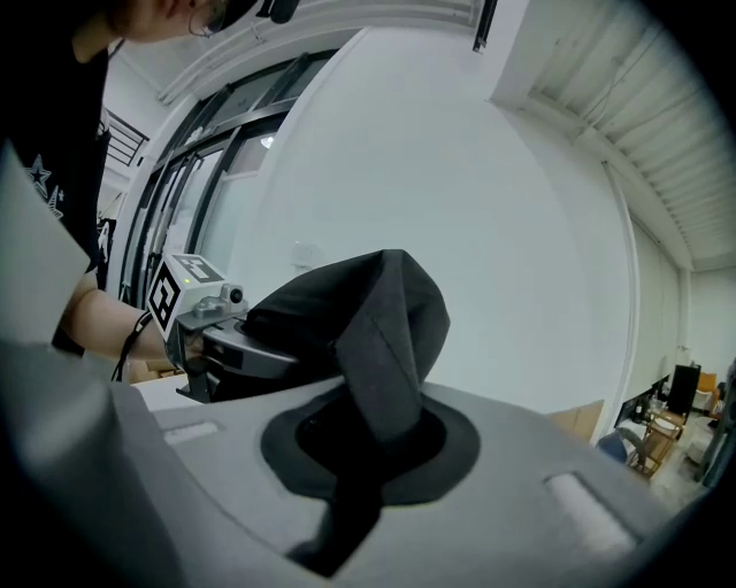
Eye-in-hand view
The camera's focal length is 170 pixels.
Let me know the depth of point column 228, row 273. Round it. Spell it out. Sixty-three centimetres
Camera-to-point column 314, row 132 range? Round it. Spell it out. Sixty-seven centimetres
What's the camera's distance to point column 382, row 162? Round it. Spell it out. Sixty-two centimetres
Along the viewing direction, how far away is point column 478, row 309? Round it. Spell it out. Fifty-four centimetres
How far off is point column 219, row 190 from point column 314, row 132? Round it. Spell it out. One hundred seventeen centimetres
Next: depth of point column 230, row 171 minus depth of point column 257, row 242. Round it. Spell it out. Fifty centimetres
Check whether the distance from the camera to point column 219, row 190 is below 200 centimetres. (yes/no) Yes
